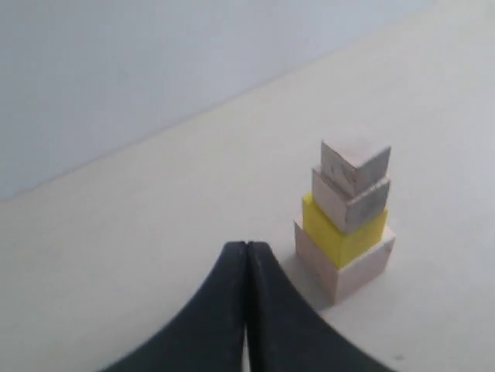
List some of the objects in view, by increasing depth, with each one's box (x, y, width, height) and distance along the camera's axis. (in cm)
1. light wooden block: [321, 136, 70, 60]; 29.7 cm
2. light wooden block: [312, 167, 79, 67]; 33.5 cm
3. yellow block: [303, 193, 84, 75]; 36.9 cm
4. light wooden block: [295, 220, 100, 83]; 42.2 cm

